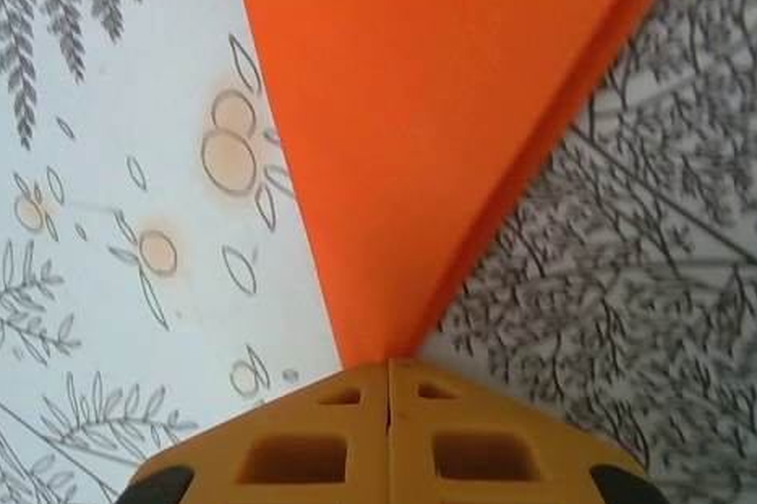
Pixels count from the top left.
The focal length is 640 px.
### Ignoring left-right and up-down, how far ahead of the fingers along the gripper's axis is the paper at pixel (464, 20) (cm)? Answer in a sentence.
The approach-axis offset between the TCP and the paper at pixel (464, 20) is 1.0 centimetres.

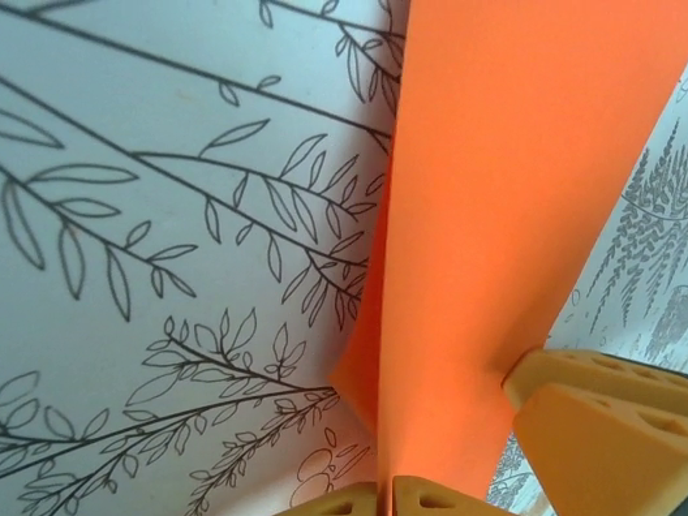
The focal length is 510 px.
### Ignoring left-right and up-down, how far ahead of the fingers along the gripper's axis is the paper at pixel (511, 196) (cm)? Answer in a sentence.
The approach-axis offset between the TCP and the paper at pixel (511, 196) is 3.7 centimetres.

